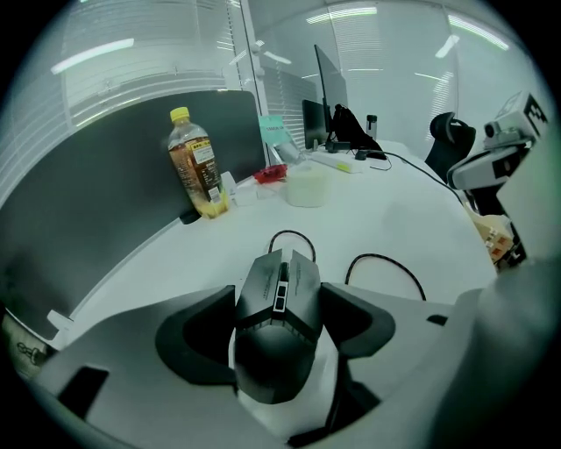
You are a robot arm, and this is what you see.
> From where this photo was taken, how far away is the dark angular computer mouse at (276, 324)?
Options: 4.7 cm | 8.2 cm
8.2 cm
> What is the true 3D distance from the white desk at (377, 219) to the dark angular computer mouse at (276, 324)?
Options: 9.3 cm | 45.2 cm | 20.6 cm | 99.4 cm
20.6 cm
> Give me the range from the camera to the white desk at (377, 219).
Options: 26.9 cm | 8.8 cm | 18.5 cm | 12.8 cm
18.5 cm
> Need depth of the spot at pixel (387, 254) from the camera.
Options: 57.2 cm | 27.9 cm | 13.6 cm | 117.5 cm
13.6 cm
